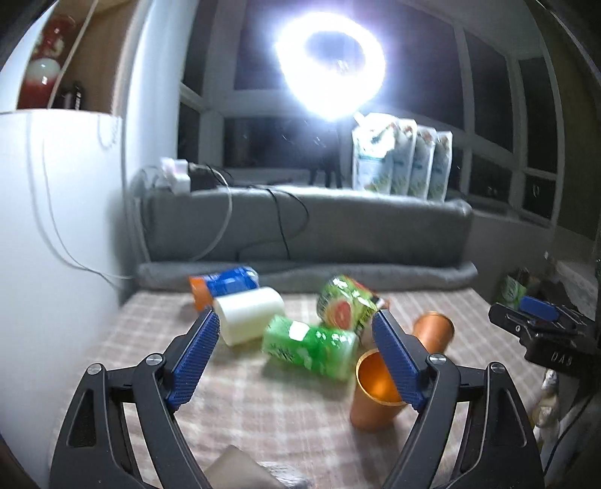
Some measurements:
Operator: Which is at less depth: pixel (206, 83) or pixel (304, 258)?
Robot: pixel (304, 258)
Operator: Give an estimate of the distance between pixel (195, 129) and pixel (304, 258). A rough figure will do.
Robot: 94 centimeters
Operator: Could you estimate how far pixel (173, 72) is from the camera? A rough figure will do.
Robot: 50 centimeters
Operator: Can you tell if pixel (216, 420) is more than 9 centimeters away from the camera?
Robot: yes
Operator: What is the distance between the camera and pixel (390, 132)? A rough figure will do.
Robot: 51 centimeters
Operator: Compare the depth of pixel (195, 129) and pixel (413, 384). Which is farther?
Robot: pixel (195, 129)
Operator: Can you estimate how far pixel (216, 420) is from pixel (173, 72)? A rough figure will do.
Robot: 87 centimeters
